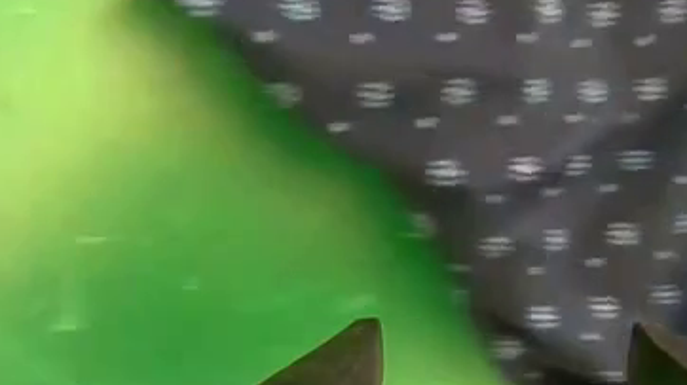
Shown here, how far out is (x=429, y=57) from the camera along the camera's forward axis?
0.363 feet

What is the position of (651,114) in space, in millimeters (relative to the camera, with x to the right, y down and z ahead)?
(65, -17, 124)

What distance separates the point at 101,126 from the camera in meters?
0.122

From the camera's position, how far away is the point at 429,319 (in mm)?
141

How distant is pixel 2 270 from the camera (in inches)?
4.67

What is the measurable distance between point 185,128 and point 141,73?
1.2 cm

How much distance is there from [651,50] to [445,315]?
0.243 feet

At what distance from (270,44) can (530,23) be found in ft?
0.159

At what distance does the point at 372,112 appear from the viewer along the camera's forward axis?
11.1 cm

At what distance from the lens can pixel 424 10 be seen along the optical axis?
0.364 ft

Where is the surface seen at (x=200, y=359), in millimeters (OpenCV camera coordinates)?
(-29, 34, 128)

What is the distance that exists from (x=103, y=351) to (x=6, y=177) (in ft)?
0.118

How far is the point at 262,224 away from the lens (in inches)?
5.13

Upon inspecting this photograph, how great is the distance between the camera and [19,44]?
0.389 feet

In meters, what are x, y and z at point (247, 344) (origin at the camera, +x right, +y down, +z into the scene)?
(-0.020, 0.032, 0.130)

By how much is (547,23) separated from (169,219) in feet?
0.271

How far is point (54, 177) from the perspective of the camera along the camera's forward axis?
0.120m
